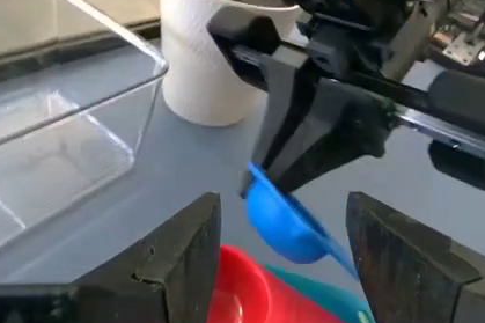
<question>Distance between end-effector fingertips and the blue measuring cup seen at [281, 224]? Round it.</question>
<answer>7 cm</answer>
